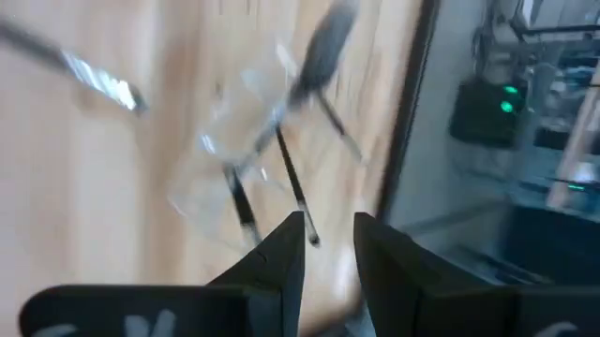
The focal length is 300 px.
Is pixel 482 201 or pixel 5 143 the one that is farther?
pixel 482 201

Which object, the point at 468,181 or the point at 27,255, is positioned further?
the point at 468,181

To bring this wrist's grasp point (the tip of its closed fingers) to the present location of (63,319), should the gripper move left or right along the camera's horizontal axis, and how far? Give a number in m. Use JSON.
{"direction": "left", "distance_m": 0.039}

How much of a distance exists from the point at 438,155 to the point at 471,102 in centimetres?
52.4

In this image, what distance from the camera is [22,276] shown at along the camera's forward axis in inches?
7.95

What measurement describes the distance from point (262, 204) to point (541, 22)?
3327 millimetres

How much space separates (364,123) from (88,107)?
30.6 cm

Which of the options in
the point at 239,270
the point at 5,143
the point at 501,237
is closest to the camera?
the point at 239,270

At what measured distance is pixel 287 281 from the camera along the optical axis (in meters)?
0.062

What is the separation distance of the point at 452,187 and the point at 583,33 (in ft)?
4.964

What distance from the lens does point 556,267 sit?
297.8 cm

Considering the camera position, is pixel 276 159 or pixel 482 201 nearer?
pixel 276 159

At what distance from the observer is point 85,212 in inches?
8.53

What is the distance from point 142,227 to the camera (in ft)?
0.808

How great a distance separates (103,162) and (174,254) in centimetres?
10.2

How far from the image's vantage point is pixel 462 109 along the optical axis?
8.410ft

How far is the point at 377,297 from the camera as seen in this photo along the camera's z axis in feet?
0.270

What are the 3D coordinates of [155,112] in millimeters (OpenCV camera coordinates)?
(-111, -44, 230)

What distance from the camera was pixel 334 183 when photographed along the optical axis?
0.399 meters

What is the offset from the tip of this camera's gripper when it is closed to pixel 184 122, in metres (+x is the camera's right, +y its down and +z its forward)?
(-0.105, -0.058, 0.137)

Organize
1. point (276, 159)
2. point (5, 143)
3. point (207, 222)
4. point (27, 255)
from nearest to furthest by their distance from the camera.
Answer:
point (5, 143)
point (27, 255)
point (207, 222)
point (276, 159)

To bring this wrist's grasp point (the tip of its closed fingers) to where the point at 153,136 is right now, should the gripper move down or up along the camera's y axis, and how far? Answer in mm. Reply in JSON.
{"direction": "up", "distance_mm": 45}

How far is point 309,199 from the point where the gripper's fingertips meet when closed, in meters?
0.267

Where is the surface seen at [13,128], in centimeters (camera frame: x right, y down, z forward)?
(-17.2, -2.5, 18.0)

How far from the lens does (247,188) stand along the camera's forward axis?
0.308m

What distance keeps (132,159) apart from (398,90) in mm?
359

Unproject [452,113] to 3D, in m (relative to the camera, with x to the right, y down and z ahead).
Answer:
(1.258, -0.472, 2.523)
